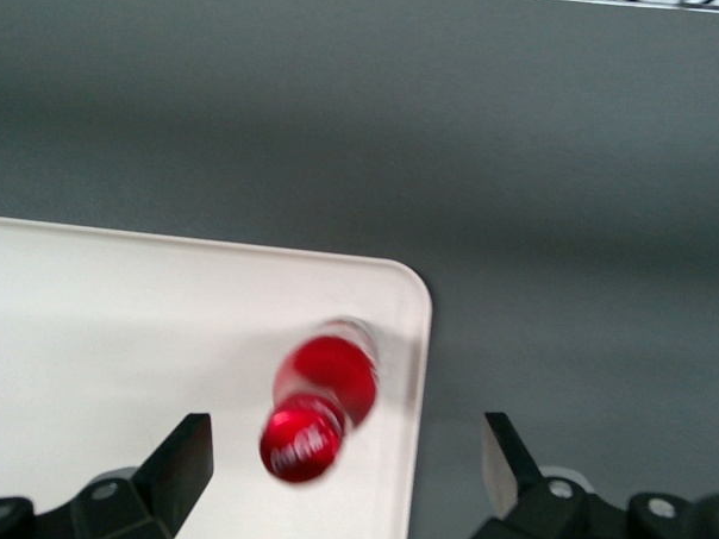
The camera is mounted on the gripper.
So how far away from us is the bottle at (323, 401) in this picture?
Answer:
160 mm
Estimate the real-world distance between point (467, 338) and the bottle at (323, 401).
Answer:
197 mm
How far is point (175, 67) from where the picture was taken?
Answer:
337 mm
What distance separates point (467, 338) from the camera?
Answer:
334 mm
